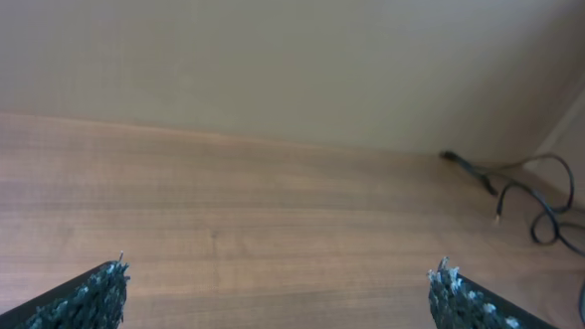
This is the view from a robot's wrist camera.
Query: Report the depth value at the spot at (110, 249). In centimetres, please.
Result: 35.3 cm.
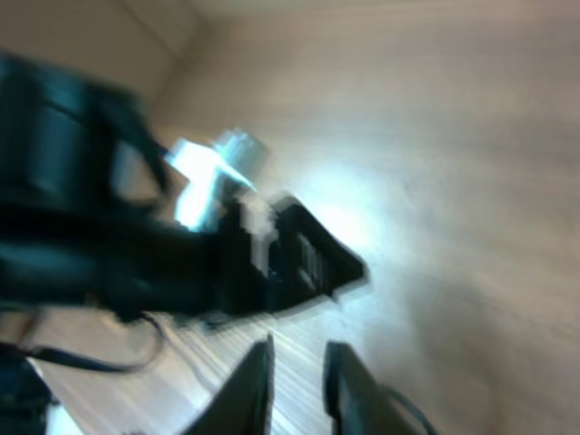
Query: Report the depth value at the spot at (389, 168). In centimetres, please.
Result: 49.6 cm.
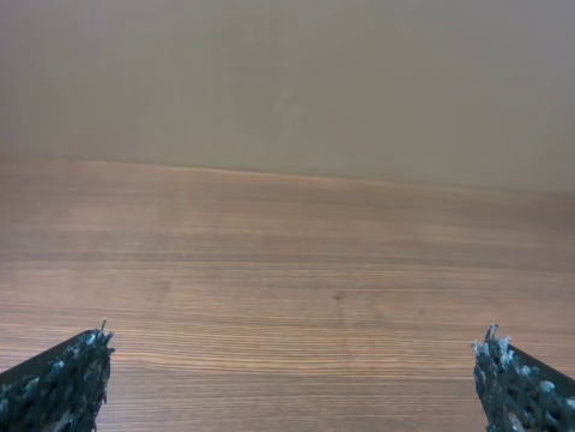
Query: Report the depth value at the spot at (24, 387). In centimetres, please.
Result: 6.8 cm.
